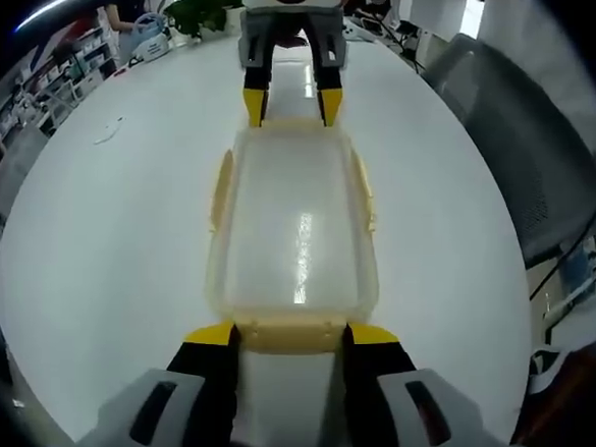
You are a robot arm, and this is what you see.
<question>distance camera pixel [330, 174]
Report lengths in cm.</question>
<answer>17.7</answer>
<question>quick check: the yellow end latch near [289, 336] or pixel [257, 113] closer to cam?</question>
<answer>yellow end latch near [289, 336]</answer>
<question>Along the viewing direction, how far away is pixel [383, 237]? Report lengths in cm.</question>
<answer>15.1</answer>
<question>need distance pixel [274, 63] to the yellow end latch near [289, 336]
Report lengths in cm.</question>
<answer>41.3</answer>
<question>the depth at pixel [418, 184]? Report lengths in cm.</question>
<answer>17.6</answer>
<question>Tell me how much more distant pixel [461, 178] is than pixel [128, 296]. Report lengths in cm.</question>
<answer>5.9</answer>
